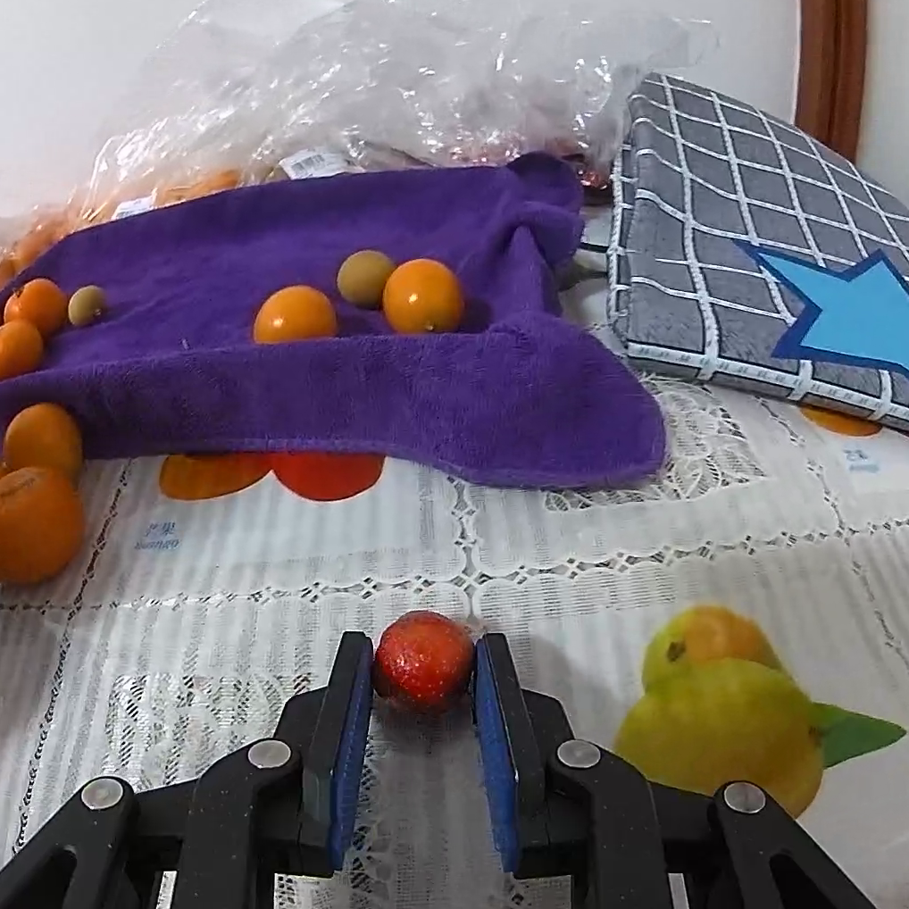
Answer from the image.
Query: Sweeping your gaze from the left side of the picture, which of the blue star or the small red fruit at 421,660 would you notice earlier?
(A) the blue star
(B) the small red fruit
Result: B
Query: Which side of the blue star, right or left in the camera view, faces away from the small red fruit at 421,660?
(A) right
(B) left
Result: A
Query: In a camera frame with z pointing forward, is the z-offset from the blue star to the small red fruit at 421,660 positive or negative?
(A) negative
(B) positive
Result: A
